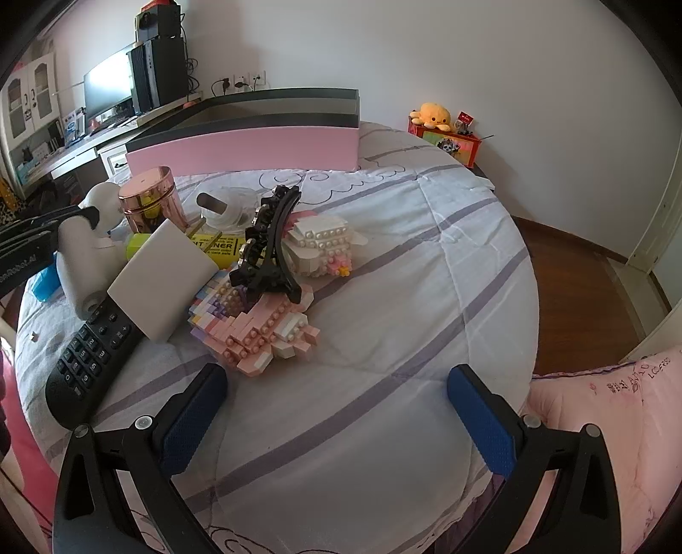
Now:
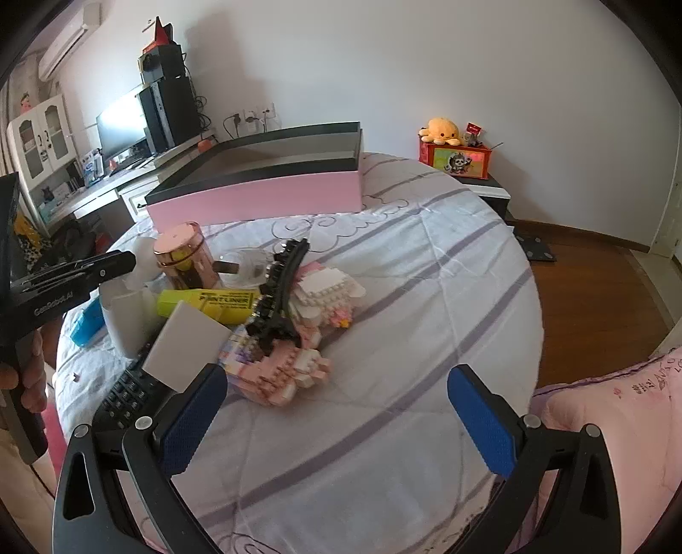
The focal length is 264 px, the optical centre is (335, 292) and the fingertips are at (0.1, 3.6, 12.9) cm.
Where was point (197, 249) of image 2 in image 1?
[166, 194]
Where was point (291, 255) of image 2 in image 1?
[282, 201]
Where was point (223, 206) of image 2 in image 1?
[206, 155]
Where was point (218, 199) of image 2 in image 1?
[202, 148]
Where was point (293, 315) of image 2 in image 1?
[287, 262]
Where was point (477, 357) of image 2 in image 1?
[483, 325]
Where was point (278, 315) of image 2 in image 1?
[270, 262]
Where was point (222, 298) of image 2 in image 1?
[203, 242]
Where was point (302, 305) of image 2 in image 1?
[299, 246]
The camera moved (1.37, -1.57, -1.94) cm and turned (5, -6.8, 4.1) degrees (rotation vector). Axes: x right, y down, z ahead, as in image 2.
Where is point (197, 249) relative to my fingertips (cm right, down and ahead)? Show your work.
Same point in image 1: (166, 194)
Lens distortion: too large to triangulate
Depth by eye ≈ 18.4 cm
Right of the camera ≈ -10.8 cm
Down from the camera ≈ -3.3 cm
Offset = (right, down, depth) - fingertips = (-10.8, -3.3, 18.4) - (0.1, 3.6, 12.9) = (-10.9, -6.9, 5.5) cm
Between the fingers? no
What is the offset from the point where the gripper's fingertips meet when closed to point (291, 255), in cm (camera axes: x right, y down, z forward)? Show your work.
Same point in image 1: (282, 201)
Lens distortion: too large to triangulate
Depth by eye ≈ 17.1 cm
Right of the camera = (x - centre x) · depth / focal length = (291 - 335) · 17.1 / 264 = -2.9 cm
Down from the camera = (y - centre y) · depth / focal length = (255 - 292) · 17.1 / 264 = -2.4 cm
Offset = (right, down, depth) - fingertips = (-2.9, -2.4, 17.1) - (0.1, 3.6, 12.9) = (-3.0, -6.0, 4.2) cm
Between the fingers? no
